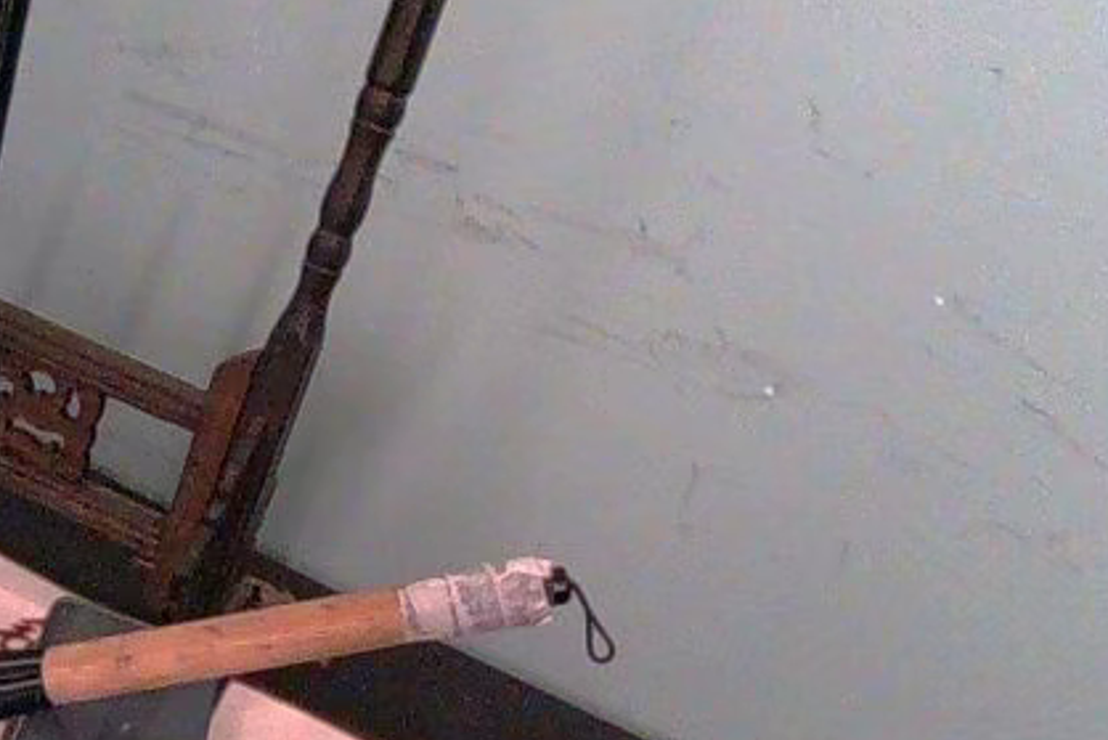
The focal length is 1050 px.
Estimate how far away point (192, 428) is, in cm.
31.5
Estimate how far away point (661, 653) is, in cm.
43.3
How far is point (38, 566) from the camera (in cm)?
38.8
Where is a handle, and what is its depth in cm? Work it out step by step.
Pixel: (497, 598)
Opposite edges: (44, 673), (551, 587)
Size in pixels = √((551 - 44)² + (673 - 587)²) = 514 px
Real size ≈ 11.1 cm
Depth = focal length × real size / size in pixels = 1050 × 11.1 / 514 = 22.7 cm
